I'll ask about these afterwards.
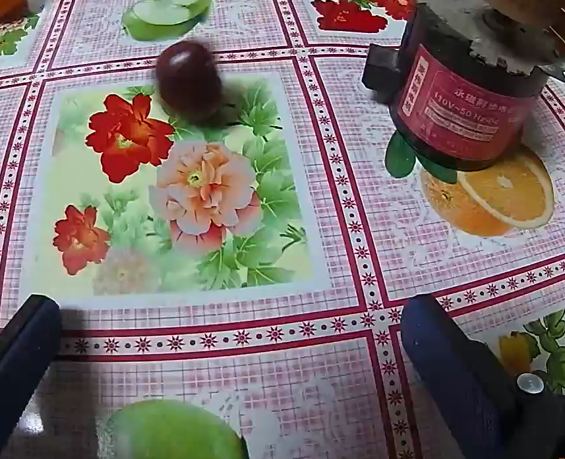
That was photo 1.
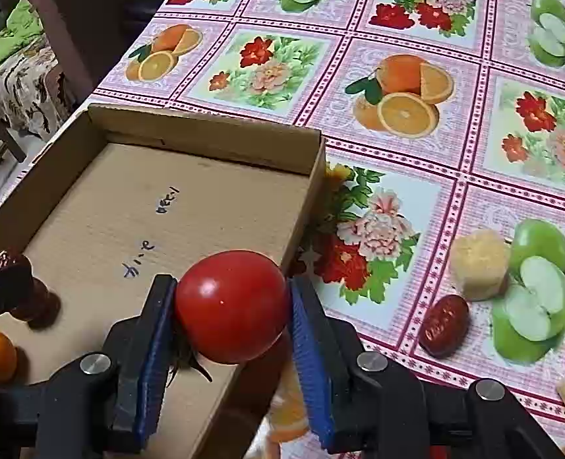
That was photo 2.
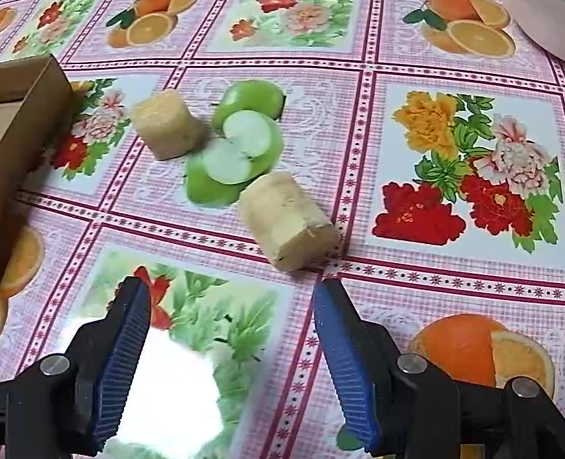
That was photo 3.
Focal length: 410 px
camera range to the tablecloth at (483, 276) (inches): 6.0
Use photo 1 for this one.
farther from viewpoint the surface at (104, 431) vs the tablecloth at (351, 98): tablecloth at (351, 98)
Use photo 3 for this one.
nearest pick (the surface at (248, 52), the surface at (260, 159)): surface at (260, 159)
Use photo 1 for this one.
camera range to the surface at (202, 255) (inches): 4.9
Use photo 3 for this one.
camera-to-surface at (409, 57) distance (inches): 8.6
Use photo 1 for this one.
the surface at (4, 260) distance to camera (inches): 4.5
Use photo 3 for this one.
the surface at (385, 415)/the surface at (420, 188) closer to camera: surface at (385, 415)
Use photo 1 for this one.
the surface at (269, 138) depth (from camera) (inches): 5.8
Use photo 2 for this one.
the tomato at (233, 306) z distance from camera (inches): 4.1
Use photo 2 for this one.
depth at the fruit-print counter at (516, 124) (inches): 9.9
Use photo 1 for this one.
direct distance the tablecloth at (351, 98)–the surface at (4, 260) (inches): 5.8
